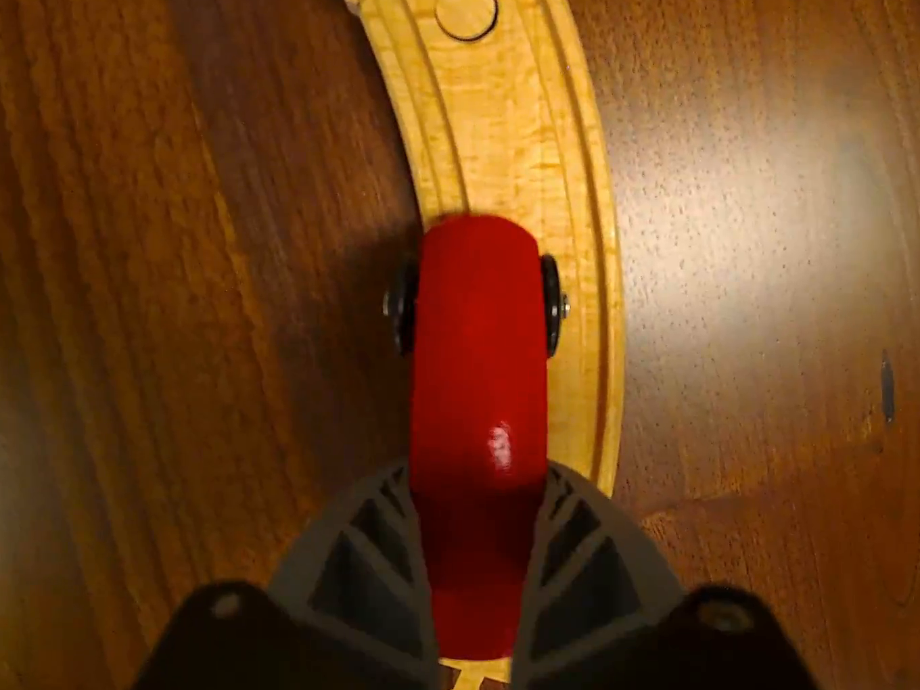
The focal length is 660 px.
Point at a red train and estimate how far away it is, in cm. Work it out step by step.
Position in the image: (474, 375)
Edges: (480, 216), (480, 659)
Span in the image = 659 - 216 = 443 px
Physical span ≈ 7.9 cm
Depth = focal length * physical span / span in the image = 660 * 7.9 / 443 = 11.8 cm
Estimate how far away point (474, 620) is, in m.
0.111
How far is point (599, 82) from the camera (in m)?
0.142
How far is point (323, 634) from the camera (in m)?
0.074
